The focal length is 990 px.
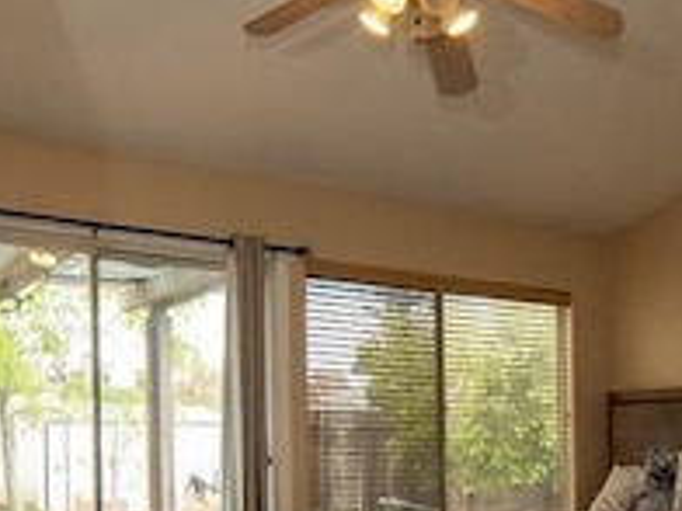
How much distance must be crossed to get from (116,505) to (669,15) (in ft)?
10.8

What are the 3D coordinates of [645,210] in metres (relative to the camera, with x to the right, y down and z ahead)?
(1.87, -0.26, 6.01)

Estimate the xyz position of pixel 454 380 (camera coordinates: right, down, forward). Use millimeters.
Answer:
(662, 730, 5640)

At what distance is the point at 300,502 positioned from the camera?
16.3 ft

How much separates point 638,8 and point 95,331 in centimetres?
279

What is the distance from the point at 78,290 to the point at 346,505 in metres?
1.73

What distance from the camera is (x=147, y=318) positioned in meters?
4.95

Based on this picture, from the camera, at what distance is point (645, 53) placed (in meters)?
4.43

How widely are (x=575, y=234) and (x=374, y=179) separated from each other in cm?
162

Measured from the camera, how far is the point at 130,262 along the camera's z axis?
489 centimetres

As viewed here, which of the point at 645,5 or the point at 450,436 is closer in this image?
the point at 645,5

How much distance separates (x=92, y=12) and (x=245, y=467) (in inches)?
82.7

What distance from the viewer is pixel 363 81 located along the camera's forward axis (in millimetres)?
4487

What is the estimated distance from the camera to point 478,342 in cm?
577

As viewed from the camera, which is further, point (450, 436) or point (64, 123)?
point (450, 436)

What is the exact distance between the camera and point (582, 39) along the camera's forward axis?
4.29 meters

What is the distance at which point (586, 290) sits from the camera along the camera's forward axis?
620 centimetres

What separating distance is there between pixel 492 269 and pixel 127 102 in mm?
2364

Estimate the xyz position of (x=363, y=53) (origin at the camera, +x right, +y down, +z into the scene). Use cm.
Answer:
(11, -82, 431)

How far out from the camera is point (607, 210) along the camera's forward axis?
19.6 feet
